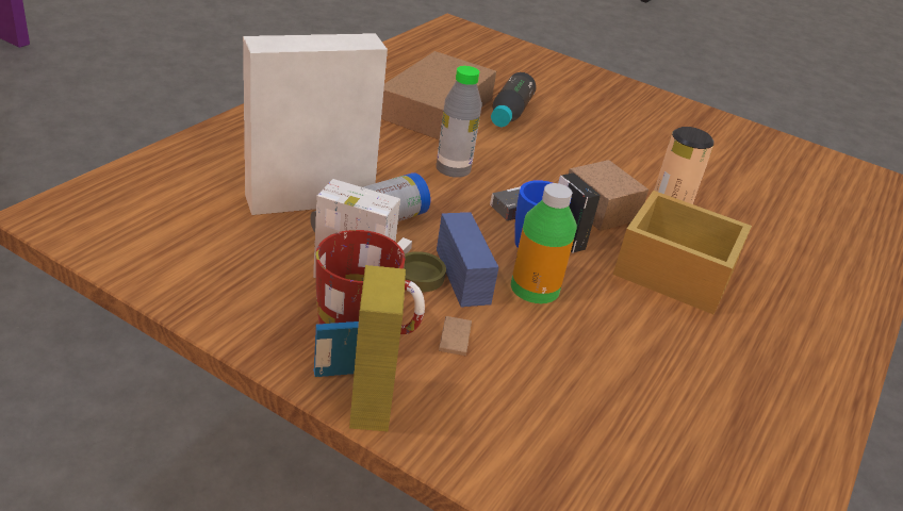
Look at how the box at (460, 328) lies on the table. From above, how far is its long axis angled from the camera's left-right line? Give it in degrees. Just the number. 83
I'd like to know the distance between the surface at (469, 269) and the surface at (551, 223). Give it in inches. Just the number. 4.0
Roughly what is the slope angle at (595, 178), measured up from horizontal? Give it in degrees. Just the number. 0
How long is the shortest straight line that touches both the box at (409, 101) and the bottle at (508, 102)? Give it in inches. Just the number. 0.6
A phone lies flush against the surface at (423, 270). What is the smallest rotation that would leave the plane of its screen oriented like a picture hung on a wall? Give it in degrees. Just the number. 90
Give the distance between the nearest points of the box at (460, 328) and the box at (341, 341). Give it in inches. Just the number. 3.6
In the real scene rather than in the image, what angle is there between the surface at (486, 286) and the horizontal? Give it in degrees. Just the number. 90
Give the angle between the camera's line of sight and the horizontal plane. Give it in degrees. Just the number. 36
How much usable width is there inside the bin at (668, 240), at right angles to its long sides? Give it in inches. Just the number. 3.6
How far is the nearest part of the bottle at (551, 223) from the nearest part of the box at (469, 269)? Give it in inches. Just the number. 1.3
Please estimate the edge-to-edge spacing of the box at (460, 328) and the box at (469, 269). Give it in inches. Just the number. 1.0
